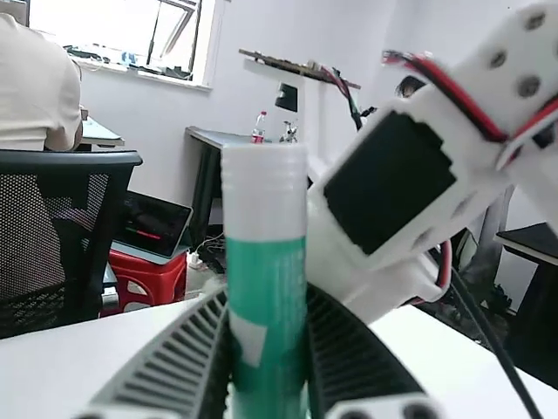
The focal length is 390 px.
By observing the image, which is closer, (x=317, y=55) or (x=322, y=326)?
(x=322, y=326)

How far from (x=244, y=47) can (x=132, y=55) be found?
0.597 meters

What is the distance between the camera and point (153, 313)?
1.613ft

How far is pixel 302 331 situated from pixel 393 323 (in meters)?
0.518

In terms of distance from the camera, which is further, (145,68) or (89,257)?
(145,68)

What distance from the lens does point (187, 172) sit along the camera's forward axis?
217.4cm

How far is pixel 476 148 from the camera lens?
0.089 metres

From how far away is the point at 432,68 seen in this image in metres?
0.096

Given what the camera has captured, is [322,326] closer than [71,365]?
Yes

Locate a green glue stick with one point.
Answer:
(266,262)

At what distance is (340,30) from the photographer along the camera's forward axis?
97.74 inches

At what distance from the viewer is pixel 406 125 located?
0.094m

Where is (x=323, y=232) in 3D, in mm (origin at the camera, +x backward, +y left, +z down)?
(-111, -13, 6)

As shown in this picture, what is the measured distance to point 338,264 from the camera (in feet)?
0.370

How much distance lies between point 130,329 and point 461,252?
1660mm

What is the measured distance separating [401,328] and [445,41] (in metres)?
2.192

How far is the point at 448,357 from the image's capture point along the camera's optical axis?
518mm

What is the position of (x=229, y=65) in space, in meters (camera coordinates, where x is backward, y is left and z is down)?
(-2.152, 0.271, -0.788)
